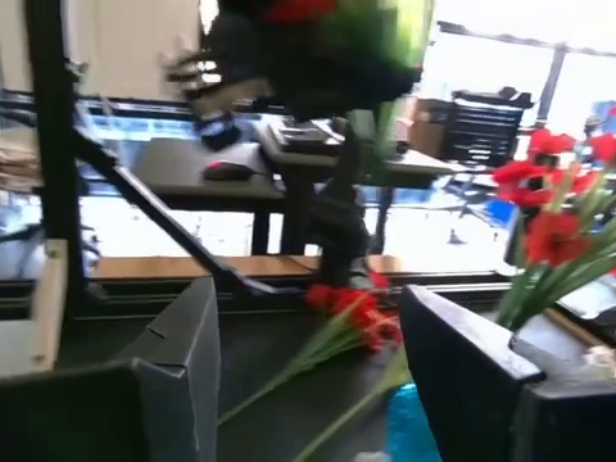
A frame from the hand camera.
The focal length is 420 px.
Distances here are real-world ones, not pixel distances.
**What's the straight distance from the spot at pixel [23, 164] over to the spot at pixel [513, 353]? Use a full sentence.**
The vector from the spot at pixel [23, 164] to the spot at pixel [513, 353] has a length of 2489 millimeters.

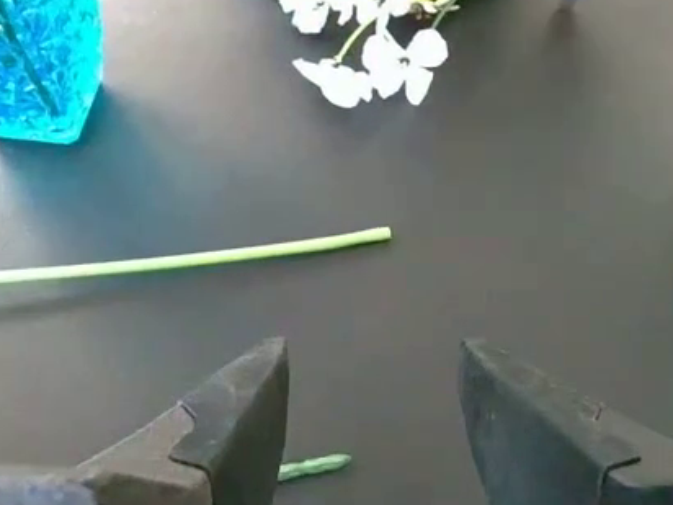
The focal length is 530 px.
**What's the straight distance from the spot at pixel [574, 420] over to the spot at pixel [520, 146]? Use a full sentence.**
The vector from the spot at pixel [574, 420] to the spot at pixel [520, 146] has a length of 201 millimeters.

